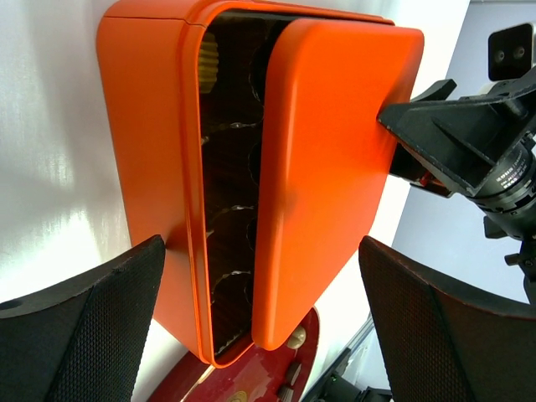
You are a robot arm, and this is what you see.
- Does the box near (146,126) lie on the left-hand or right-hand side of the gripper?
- Left
